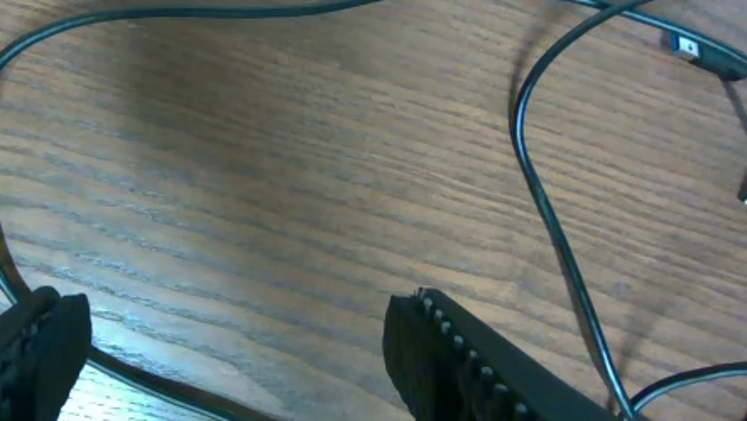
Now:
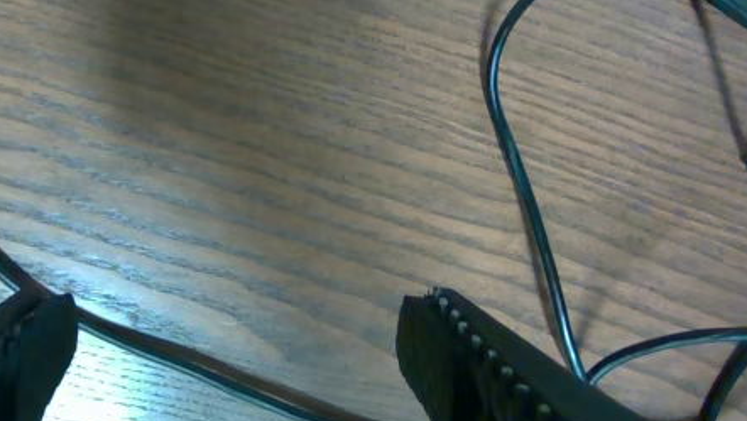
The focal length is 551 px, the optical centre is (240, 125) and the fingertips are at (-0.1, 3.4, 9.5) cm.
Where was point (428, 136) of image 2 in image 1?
[418, 188]
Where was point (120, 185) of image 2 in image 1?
[126, 239]
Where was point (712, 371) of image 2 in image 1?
[744, 405]
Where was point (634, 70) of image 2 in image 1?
[614, 122]
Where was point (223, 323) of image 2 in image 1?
[225, 372]
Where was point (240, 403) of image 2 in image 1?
out of view
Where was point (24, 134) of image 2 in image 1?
[36, 192]
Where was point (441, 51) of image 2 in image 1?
[429, 108]
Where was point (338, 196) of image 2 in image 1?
[334, 248]
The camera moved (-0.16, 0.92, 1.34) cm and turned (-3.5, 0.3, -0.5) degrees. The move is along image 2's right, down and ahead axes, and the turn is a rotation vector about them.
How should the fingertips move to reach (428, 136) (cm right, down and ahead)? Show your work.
Match in image 1: (418, 188)
Lens distortion: small
Without the rotation = (418, 188) rotated by (3.5, -0.3, 0.5) degrees = (414, 156)
Disparity in y = 156 - 136 = 20 px
Pixels from centre = 156 - 125 = 31 px
Depth = (focal length * move down - pixels from centre * move ahead) / disparity = (551 * 0.92 - 31 * 1.34) / 20 = (506.92 - 41.54) / 20 = 465.38 / 20 = 23.3 cm
Right of the camera = (x - centre x) * depth / focal length = (428 - 240) * 23.3 / 551 = 7.9 cm
Down from the camera = (y - centre y) * depth / focal length = (136 - 125) * 23.3 / 551 = 0.5 cm
From the fingertips = (right, down, depth) - fingertips = (7.9, 0.5, 23.3) - (-0.1, 3.4, 9.5) = (8.0, -2.9, 13.8) cm
Between the fingers? no
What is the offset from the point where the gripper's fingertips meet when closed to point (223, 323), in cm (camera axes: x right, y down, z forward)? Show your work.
Match in image 1: (225, 372)
Lens distortion: small
Without the rotation = (225, 372) rotated by (3.5, -0.3, 0.5) degrees = (221, 332)
Disparity in y = 332 - 323 = 9 px, too small to triangulate
Depth: about 21.2 cm
Right of the camera = (x - centre x) * depth / focal length = (223 - 240) * 21.2 / 551 = -0.7 cm
Down from the camera = (y - centre y) * depth / focal length = (323 - 125) * 21.2 / 551 = 7.6 cm
From the fingertips = (right, down, depth) - fingertips = (-0.7, 7.6, 21.2) - (-0.1, 3.4, 9.5) = (-0.6, 4.2, 11.7) cm
Between the fingers? no
